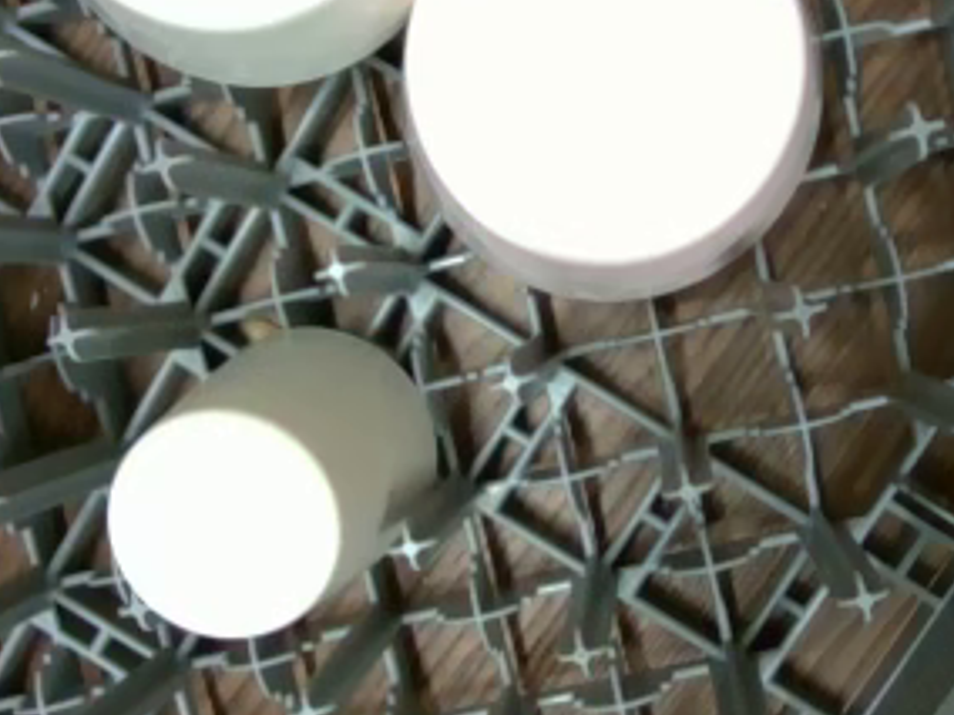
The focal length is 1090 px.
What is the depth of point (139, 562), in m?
0.260
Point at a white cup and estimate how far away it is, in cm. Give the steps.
Pixel: (277, 474)
Edges: (191, 392), (350, 574)
Apparent size = √((350 − 191)² + (574 − 392)²) = 242 px
Actual size ≈ 5.9 cm
Distance = focal length × actual size ÷ apparent size = 1090 × 5.9 ÷ 242 = 26.6 cm
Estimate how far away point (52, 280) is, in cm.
36.9
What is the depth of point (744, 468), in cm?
35.9
